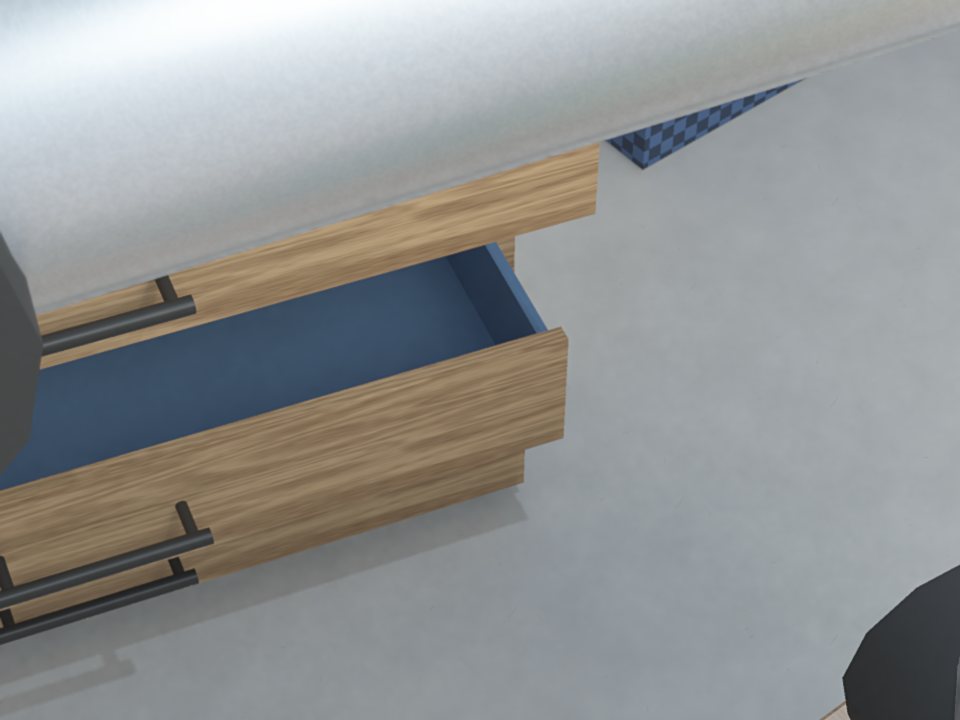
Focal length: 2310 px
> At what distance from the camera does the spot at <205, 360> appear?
1.58 meters.
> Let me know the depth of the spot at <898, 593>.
1.61 meters.
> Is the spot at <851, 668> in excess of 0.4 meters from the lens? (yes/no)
Yes.
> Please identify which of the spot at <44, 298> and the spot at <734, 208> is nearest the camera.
The spot at <44, 298>.
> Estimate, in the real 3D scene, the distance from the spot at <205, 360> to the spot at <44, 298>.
1.20 meters.
